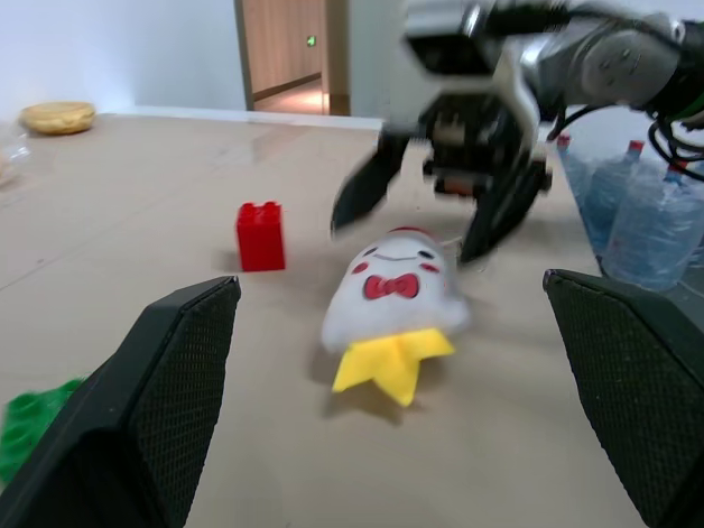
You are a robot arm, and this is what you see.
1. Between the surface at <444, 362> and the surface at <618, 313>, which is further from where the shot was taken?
The surface at <444, 362>.
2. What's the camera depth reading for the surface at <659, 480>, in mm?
66 mm.
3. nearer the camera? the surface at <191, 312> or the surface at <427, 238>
The surface at <191, 312>.
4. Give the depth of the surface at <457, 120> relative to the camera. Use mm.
247 mm.
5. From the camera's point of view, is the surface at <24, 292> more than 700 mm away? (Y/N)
N.
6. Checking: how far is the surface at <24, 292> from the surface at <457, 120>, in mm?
293 mm.
